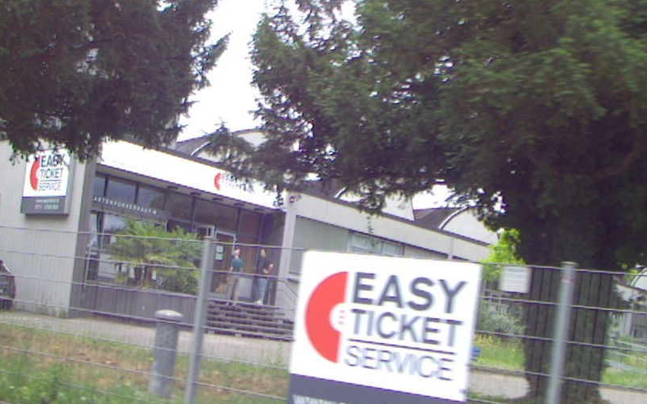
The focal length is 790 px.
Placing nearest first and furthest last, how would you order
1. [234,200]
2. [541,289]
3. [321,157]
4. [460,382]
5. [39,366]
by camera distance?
1. [460,382]
2. [39,366]
3. [541,289]
4. [321,157]
5. [234,200]

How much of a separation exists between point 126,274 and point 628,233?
52.1 ft

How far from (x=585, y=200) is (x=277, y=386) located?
12.3ft

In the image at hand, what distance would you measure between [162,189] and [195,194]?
1.14 metres

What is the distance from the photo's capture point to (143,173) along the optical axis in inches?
957

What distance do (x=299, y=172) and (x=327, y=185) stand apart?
681 mm

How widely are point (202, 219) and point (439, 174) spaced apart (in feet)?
74.4

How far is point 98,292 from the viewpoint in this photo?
2294 cm

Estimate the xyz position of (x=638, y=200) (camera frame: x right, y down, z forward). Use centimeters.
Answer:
(315, 2, 844)

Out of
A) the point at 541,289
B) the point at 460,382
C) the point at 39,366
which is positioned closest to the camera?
the point at 460,382

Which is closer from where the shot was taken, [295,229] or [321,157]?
[321,157]

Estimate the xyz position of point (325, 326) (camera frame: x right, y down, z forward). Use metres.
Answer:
(0.01, 0.80, 5.27)

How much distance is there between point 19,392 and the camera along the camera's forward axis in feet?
20.6

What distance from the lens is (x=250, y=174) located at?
10572 mm

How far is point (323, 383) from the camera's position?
516 centimetres

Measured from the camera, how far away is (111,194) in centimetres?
2808

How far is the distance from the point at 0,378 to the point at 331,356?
320cm

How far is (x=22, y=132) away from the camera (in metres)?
12.2

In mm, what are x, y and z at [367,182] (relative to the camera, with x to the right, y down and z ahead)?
(572, -247, 11115)

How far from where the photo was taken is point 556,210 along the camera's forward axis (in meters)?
9.35

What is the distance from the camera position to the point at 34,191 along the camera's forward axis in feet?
78.7

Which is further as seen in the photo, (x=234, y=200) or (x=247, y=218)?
(x=247, y=218)
